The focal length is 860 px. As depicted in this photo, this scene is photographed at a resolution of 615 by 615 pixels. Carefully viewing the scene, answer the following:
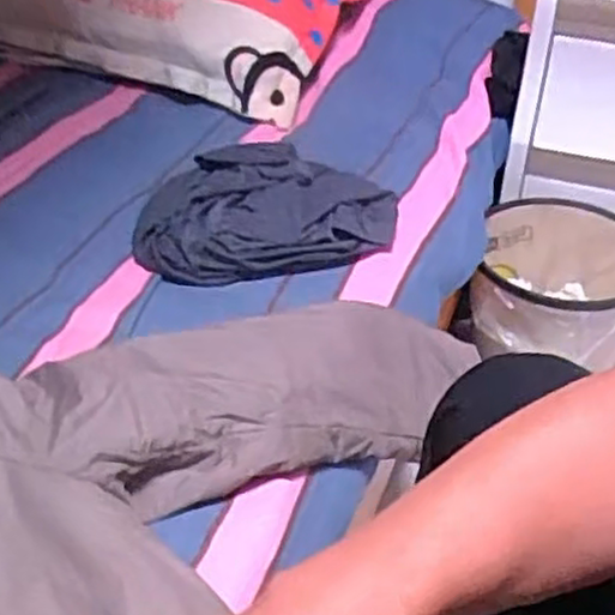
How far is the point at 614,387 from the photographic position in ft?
1.27

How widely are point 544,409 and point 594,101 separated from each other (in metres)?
0.79

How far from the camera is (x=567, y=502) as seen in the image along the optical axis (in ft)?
1.18

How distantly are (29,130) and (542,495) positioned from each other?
36.34 inches

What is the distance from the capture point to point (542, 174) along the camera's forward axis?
114.1 cm

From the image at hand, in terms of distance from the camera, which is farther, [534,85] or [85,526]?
[534,85]

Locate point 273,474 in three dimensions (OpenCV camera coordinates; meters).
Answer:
(-0.025, 0.125, 0.639)

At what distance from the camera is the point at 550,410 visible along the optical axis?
39.1cm

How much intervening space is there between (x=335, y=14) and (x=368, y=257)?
485mm

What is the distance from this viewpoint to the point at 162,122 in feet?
3.71

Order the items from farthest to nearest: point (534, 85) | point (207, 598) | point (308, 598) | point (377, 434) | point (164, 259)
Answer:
point (534, 85)
point (164, 259)
point (377, 434)
point (207, 598)
point (308, 598)

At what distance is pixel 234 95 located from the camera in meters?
1.15

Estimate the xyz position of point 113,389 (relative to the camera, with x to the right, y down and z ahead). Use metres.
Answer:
(-0.139, 0.060, 0.628)

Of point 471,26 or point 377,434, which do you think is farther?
point 471,26

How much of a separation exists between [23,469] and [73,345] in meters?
0.23

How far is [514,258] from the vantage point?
117.2cm

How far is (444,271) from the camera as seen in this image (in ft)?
3.79

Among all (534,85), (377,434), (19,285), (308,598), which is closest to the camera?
(308,598)

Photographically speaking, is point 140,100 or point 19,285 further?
point 140,100

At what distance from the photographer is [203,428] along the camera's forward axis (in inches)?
24.83

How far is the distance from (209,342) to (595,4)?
25.92 inches

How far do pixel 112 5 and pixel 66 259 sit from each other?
1.238 feet

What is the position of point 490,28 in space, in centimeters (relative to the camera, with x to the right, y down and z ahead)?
(26.6, -39.8, 127.5)
